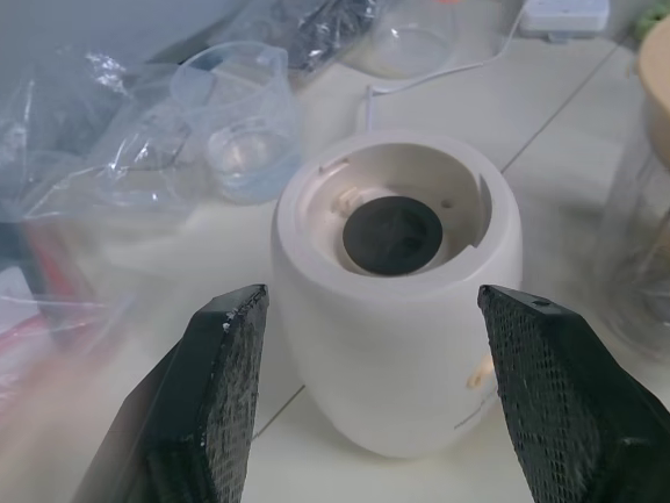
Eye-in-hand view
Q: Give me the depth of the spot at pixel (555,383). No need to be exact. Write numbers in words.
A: three inches
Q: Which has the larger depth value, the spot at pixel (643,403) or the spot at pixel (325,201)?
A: the spot at pixel (325,201)
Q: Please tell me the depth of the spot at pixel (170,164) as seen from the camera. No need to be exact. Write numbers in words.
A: sixteen inches
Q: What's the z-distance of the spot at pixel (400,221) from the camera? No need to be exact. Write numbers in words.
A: eight inches
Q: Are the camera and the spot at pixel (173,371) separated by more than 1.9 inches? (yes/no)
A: yes
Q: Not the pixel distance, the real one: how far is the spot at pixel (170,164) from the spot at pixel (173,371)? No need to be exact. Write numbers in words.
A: fifteen inches
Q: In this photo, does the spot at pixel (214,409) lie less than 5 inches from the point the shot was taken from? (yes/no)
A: yes
